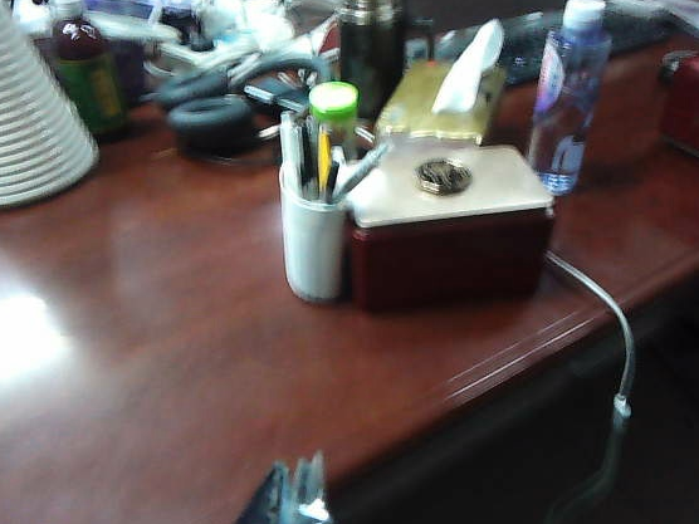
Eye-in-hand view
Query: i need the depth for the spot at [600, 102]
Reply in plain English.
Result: Somewhere near 76.4 cm.
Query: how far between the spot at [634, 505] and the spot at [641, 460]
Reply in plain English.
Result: That's roughly 10.7 cm.
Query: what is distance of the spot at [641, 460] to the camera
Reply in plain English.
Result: That's 119.2 cm.
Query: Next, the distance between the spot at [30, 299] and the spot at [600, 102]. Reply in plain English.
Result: Best guess: 70.8 cm.
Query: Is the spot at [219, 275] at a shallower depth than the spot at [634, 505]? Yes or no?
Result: Yes
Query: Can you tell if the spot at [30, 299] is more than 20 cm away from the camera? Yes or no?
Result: Yes
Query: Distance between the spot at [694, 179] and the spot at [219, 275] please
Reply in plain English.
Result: About 50.2 cm.
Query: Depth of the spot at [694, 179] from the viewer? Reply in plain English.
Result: The spot at [694, 179] sits about 61.3 cm away.
